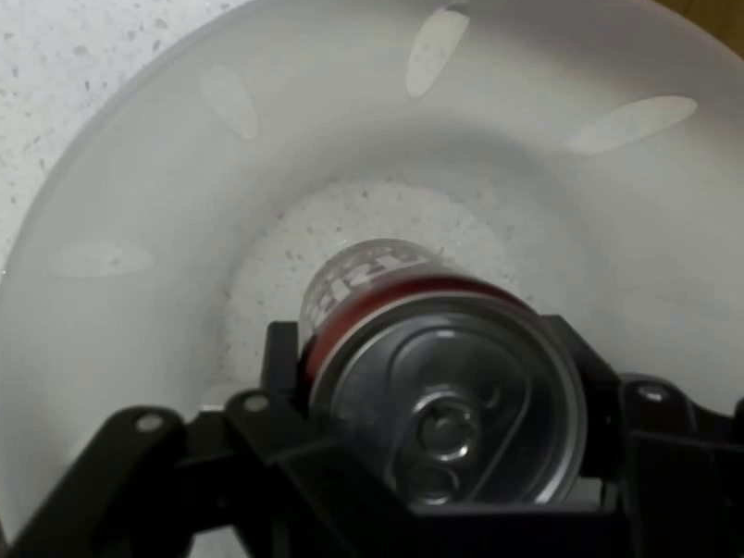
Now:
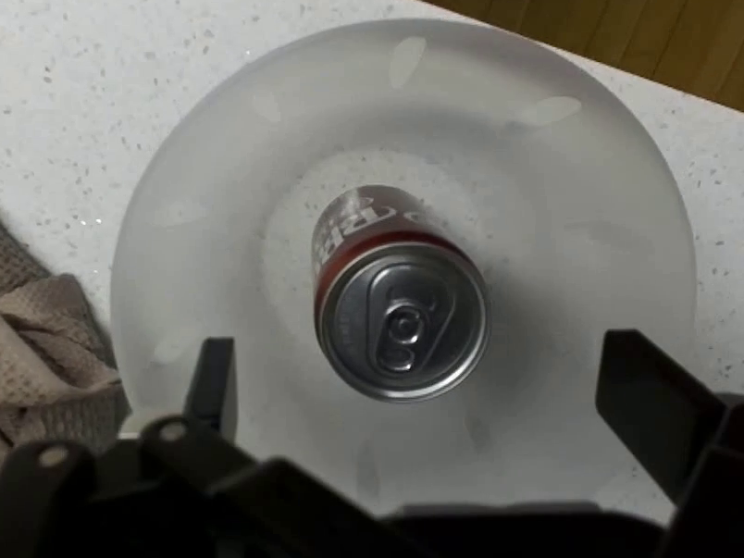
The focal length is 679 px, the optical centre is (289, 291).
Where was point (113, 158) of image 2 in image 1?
[27, 187]
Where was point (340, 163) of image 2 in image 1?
[333, 199]
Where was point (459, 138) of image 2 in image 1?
[493, 167]
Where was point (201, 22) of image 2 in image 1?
[150, 9]
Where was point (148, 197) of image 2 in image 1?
[47, 224]
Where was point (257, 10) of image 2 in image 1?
out of view
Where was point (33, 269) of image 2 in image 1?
out of view
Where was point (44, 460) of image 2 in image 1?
on the gripper
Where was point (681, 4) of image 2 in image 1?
hidden
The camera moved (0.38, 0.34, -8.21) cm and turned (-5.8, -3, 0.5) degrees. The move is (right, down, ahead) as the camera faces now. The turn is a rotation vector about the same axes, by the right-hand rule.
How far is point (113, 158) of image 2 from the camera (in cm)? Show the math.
In image 1: (27, 187)
Lens distortion: small
With the camera's turn undone = (27, 187) rotated by (5.8, 3, -0.5) degrees = (61, 120)
Disparity in x = 61 - 113 = -52 px
Pixels from centre = 61 - 289 = -228 px
Depth = (focal length * move right - pixels from centre * move ahead) / disparity = (679 * 0.38 - (-228) * (-8.21)) / (-52) = (258.02 - 1871.88) / (-52) = -1613.86 / (-52) = 31.0 cm
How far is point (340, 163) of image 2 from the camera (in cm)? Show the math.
In image 1: (333, 199)
Lens distortion: small
With the camera's turn undone = (333, 199) rotated by (5.8, 3, -0.5) degrees = (369, 127)
Disparity in y = 127 - 163 = -36 px
Pixels from centre = 127 - 291 = -164 px
Depth = (focal length * move down - pixels from centre * move ahead) / disparity = (679 * 0.34 - (-164) * (-8.21)) / (-36) = (230.86 - 1346.44) / (-36) = -1115.58 / (-36) = 31.0 cm
